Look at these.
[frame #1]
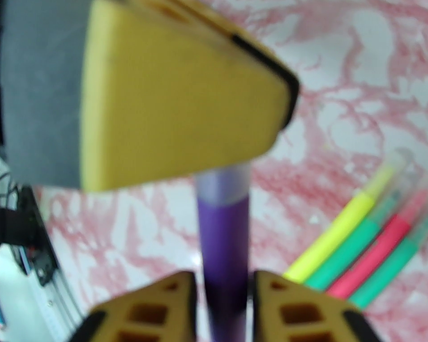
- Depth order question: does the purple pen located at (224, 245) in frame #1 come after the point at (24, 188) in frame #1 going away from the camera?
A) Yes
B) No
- B
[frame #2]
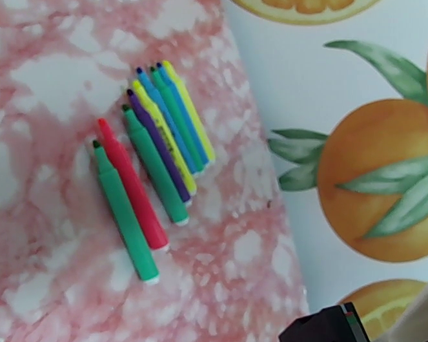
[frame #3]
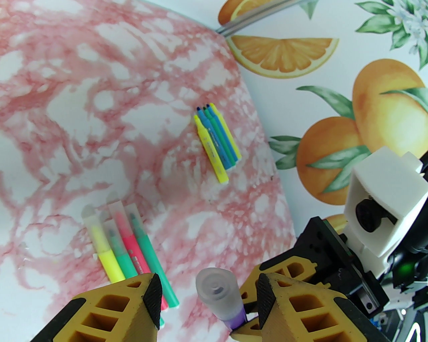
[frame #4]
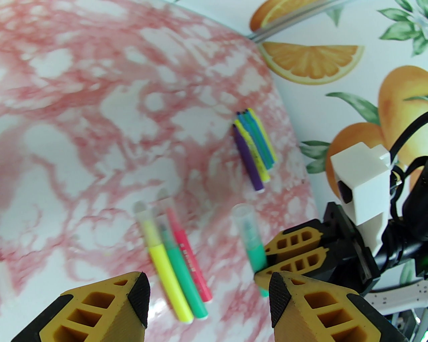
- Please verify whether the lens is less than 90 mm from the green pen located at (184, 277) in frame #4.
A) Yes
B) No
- B
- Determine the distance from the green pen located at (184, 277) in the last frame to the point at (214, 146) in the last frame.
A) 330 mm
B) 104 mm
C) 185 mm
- C
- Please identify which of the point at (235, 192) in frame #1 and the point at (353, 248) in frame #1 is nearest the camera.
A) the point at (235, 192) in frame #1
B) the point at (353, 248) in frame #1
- A
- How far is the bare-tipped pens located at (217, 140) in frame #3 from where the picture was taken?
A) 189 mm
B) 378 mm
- B
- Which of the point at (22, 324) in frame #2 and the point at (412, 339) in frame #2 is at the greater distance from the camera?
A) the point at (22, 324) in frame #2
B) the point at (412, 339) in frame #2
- A
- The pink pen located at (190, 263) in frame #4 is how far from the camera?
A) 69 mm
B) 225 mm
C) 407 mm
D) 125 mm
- B
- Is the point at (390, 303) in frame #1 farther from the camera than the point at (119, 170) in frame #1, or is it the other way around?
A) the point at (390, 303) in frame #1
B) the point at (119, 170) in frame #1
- A
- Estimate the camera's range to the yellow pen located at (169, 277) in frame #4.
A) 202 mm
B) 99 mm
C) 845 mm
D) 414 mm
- A
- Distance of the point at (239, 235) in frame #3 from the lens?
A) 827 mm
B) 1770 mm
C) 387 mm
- C
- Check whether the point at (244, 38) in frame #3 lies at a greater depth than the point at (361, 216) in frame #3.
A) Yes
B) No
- A
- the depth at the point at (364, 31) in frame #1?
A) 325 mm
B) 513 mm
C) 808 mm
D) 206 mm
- D
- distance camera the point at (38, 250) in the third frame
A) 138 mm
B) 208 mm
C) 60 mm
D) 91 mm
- A
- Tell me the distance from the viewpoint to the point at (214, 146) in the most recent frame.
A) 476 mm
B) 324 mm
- B
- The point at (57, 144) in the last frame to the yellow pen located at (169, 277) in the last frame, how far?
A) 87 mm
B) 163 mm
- B
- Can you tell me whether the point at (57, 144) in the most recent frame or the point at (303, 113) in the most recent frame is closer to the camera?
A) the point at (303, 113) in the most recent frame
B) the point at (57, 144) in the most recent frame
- B
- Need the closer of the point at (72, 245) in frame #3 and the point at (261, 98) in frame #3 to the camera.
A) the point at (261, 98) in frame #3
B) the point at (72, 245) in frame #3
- B
